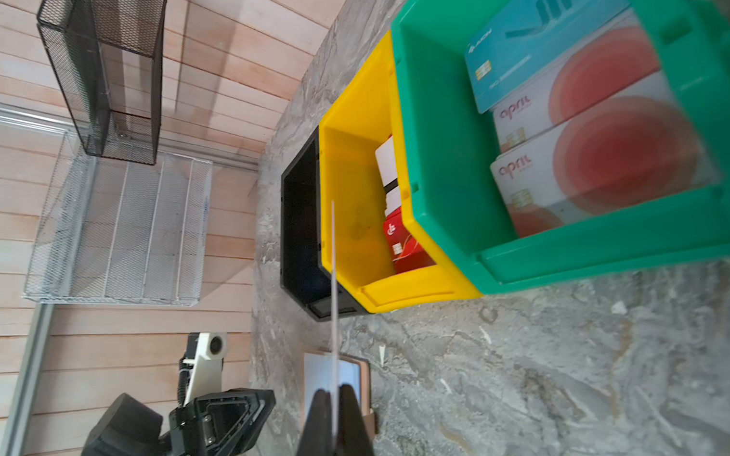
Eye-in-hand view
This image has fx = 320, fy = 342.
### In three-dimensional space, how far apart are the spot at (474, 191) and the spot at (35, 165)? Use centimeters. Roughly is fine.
Somewhere around 94 cm.

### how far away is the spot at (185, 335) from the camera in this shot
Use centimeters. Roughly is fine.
Approximately 76 cm.

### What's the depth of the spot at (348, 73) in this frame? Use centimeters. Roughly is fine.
Approximately 46 cm.

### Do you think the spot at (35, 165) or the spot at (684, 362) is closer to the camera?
The spot at (684, 362), by the look of it.

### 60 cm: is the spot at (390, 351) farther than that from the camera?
no

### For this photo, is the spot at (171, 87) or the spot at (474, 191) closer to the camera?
The closer one is the spot at (474, 191).

